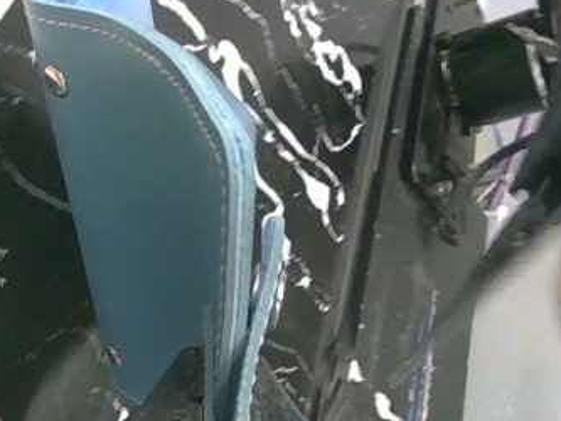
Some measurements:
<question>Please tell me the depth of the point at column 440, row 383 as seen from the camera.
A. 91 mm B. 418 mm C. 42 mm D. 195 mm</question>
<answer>B</answer>
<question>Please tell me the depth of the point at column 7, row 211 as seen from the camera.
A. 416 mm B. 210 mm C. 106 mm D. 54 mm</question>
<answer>B</answer>
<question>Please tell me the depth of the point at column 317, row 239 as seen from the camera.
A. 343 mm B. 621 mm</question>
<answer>A</answer>
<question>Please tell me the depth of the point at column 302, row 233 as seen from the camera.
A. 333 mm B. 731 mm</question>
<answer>A</answer>
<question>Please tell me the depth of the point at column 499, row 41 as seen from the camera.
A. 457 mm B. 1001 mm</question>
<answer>A</answer>
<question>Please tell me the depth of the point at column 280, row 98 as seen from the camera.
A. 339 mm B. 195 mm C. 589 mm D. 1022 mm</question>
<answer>A</answer>
